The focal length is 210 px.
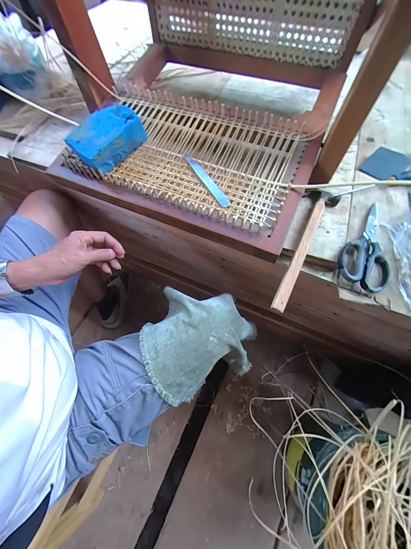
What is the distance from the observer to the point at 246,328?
421mm

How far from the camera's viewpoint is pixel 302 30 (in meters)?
0.475

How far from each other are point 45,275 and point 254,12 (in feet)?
2.357

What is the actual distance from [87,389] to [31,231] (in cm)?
36.8

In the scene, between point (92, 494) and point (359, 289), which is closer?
point (359, 289)

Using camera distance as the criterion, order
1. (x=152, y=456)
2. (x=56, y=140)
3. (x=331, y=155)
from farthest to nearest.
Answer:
(x=152, y=456)
(x=56, y=140)
(x=331, y=155)

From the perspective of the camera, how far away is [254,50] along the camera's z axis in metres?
0.537

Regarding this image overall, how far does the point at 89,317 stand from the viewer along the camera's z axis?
0.872 metres

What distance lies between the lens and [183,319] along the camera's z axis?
1.200 feet

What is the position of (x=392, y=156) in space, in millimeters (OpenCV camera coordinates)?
(413, -260, 469)

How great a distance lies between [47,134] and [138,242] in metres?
0.340

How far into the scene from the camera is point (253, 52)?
0.539 meters

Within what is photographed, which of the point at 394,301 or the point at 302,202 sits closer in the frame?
the point at 394,301

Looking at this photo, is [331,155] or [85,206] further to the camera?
[85,206]

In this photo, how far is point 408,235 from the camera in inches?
14.86

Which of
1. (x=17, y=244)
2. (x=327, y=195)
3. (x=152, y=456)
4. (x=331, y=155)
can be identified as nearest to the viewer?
(x=331, y=155)

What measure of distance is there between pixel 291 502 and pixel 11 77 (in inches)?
55.21

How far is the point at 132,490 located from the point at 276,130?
1045mm

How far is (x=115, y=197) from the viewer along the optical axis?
0.411m

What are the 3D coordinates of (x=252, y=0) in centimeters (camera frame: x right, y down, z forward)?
(10.5, -60.7, 47.2)

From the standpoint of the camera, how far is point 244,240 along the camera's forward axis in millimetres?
352

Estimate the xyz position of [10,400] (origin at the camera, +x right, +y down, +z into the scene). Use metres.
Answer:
(-0.220, 0.142, 0.239)

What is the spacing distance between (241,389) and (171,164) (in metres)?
0.734
